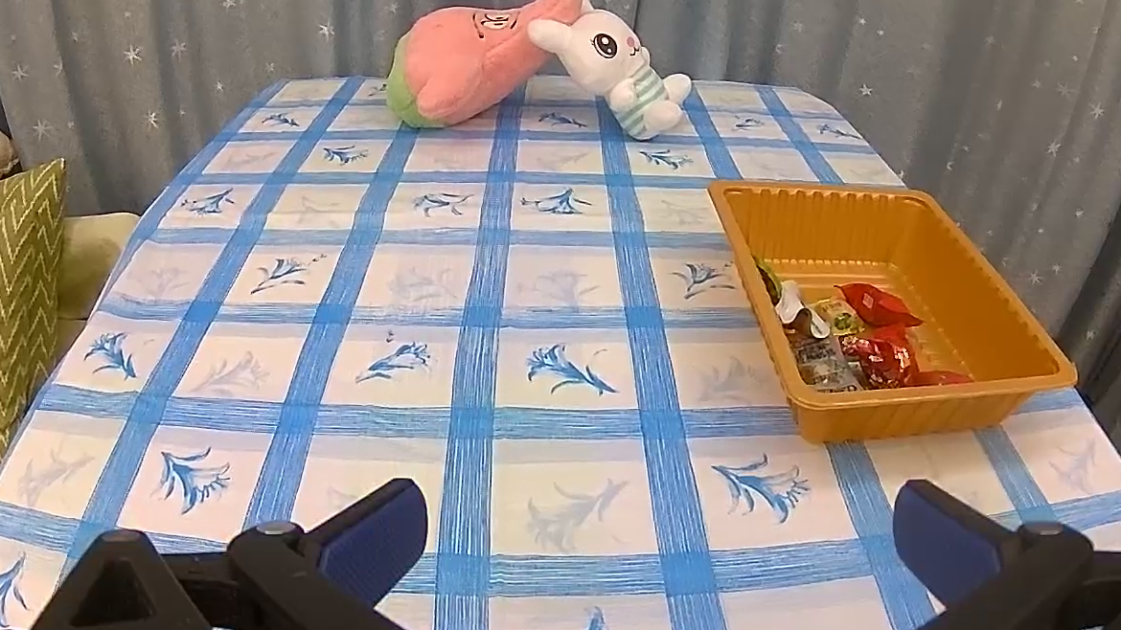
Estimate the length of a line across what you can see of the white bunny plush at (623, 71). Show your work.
Real span: about 15.7 cm
Edges: (573, 23), (677, 124)
Span in the image = sqrt((677 - 573)^2 + (124 - 23)^2) = 145 px
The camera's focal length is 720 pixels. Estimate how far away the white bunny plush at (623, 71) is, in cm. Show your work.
Distance = focal length * real span / span in the image = 720 * 15.7 / 145 = 78.0 cm
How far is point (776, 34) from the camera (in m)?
1.02
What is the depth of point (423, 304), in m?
0.52
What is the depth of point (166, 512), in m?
0.33
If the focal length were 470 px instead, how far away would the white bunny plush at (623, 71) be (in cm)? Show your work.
Distance = focal length * real span / span in the image = 470 * 15.7 / 145 = 50.9 cm
